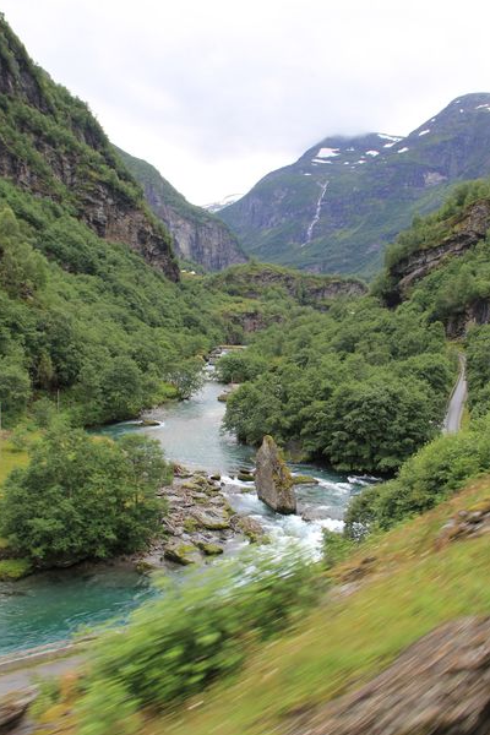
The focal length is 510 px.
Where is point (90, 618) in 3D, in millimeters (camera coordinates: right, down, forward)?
(-7290, 11828, 24054)

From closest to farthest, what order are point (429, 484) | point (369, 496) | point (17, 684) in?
1. point (17, 684)
2. point (429, 484)
3. point (369, 496)

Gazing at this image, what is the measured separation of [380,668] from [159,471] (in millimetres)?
30470

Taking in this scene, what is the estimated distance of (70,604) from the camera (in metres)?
25.2

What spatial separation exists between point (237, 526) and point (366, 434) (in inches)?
727

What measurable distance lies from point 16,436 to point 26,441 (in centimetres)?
99

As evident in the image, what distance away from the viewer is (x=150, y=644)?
17.6ft

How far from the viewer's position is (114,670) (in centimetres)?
539

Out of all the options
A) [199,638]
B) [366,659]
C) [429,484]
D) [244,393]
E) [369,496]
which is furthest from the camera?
[244,393]

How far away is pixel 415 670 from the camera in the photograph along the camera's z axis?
392cm

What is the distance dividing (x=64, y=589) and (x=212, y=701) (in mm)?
24858

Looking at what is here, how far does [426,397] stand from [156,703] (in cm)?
5051

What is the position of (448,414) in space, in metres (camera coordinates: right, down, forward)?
(22.55, 5.25, 55.20)

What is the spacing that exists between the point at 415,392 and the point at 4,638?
134 feet

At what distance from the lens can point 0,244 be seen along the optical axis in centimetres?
7919

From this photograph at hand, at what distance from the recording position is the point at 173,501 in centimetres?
3872

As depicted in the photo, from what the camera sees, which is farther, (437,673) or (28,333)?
(28,333)

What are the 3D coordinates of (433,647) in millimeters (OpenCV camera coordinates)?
(1549, 2306, 4122)

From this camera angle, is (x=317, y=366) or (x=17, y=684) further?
(x=317, y=366)

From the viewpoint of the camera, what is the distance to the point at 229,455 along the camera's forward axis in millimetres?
53903

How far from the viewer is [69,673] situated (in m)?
6.95

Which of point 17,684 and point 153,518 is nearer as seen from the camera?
point 17,684

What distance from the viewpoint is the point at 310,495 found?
41.5m
